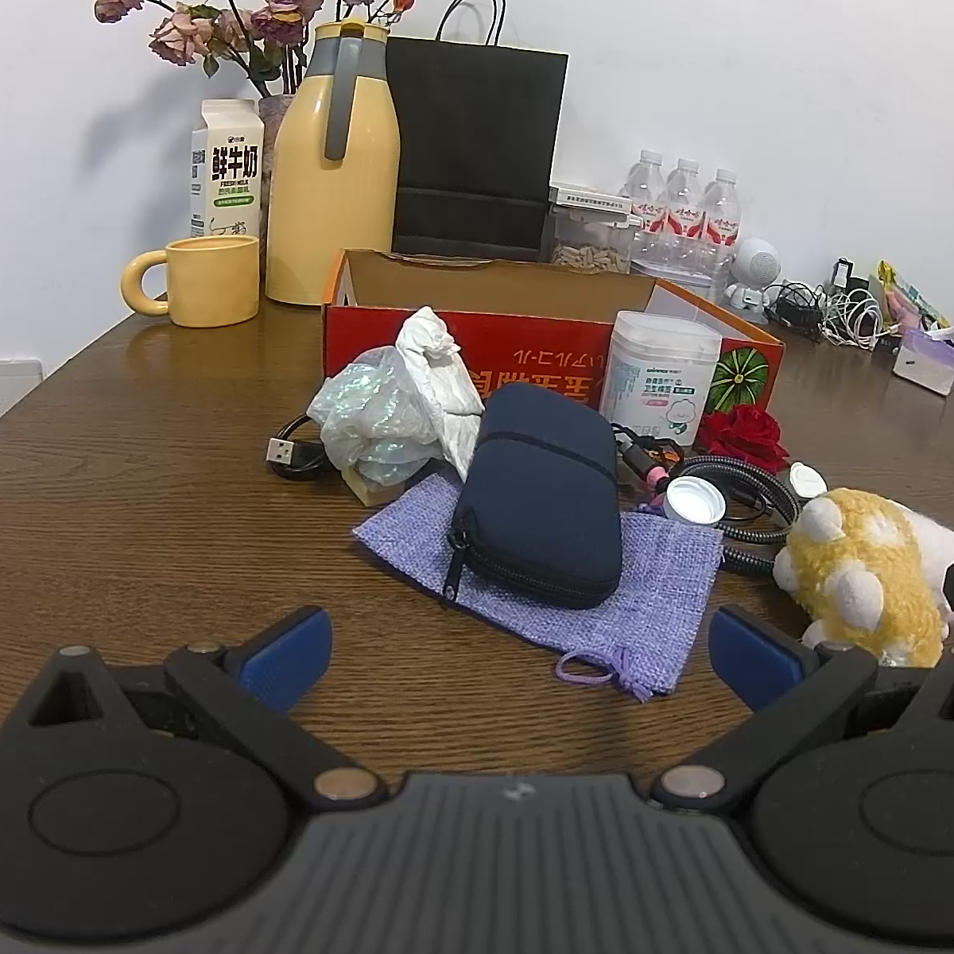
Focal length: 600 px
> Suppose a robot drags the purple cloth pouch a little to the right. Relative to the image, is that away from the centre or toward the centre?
Away from the centre
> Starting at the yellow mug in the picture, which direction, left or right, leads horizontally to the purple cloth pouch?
Right
